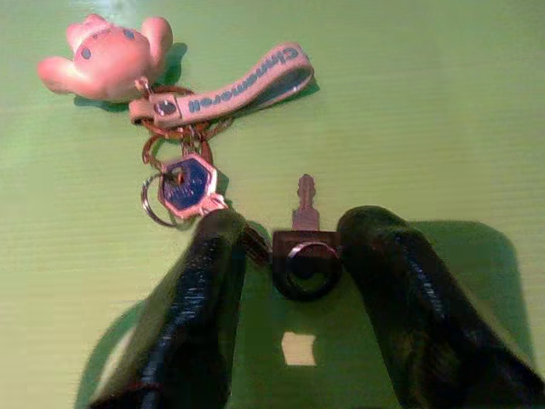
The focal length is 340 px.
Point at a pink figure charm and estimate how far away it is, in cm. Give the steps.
Pixel: (109, 52)
Edges: (103, 101), (106, 21)
Size in the image = √((106 - 103)² + (101 - 21)²) = 80 px
True size ≈ 3.2 cm
Depth = focal length · true size / size in the image = 340 · 3.2 / 80 = 13.6 cm
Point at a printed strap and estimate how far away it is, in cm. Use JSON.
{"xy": [232, 100], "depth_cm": 13.2}
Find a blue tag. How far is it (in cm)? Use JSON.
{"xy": [185, 186], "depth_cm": 12.1}
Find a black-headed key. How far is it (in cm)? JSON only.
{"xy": [304, 255], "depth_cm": 10.6}
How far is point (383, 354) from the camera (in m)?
0.090
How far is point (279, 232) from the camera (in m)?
0.110
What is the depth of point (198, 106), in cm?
13.4
